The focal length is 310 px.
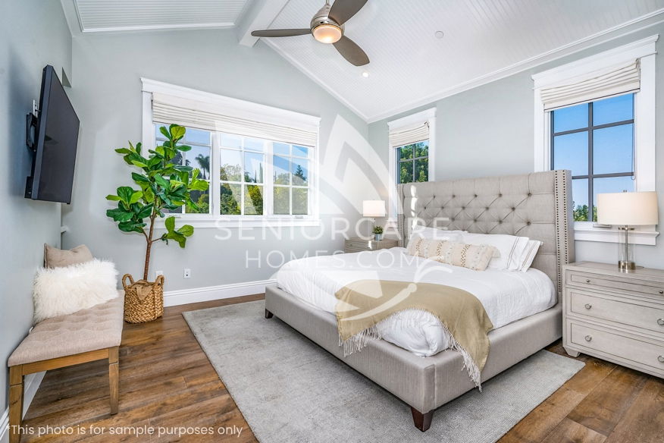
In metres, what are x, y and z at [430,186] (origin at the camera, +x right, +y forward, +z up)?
(1.25, 3.99, 0.44)

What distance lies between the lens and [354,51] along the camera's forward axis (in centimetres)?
286

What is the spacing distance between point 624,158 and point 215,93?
13.9 feet

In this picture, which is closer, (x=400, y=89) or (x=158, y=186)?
(x=158, y=186)

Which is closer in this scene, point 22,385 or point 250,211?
point 22,385

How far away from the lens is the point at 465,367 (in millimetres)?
1704

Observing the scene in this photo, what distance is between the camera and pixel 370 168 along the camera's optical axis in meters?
5.18

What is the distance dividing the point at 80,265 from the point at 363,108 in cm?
412

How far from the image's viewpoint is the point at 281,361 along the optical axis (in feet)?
7.57

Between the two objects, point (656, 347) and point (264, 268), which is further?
point (264, 268)

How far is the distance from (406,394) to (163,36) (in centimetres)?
419

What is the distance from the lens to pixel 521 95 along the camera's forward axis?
326cm

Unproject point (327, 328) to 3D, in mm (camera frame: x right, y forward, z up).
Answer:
(-30, 2238, -763)

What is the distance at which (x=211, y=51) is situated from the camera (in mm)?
3787

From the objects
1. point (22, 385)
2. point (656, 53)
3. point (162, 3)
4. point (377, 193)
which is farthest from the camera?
point (377, 193)

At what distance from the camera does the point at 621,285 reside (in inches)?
85.6

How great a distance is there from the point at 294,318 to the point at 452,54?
3.18 m

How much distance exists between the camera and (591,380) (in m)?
2.07

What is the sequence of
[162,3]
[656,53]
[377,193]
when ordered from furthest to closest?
[377,193] > [162,3] > [656,53]

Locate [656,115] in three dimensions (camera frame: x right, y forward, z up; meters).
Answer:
(2.53, 2.44, 0.83)

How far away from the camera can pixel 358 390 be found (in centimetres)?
194

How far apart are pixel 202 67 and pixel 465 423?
423 cm

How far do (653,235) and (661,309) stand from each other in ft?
2.44
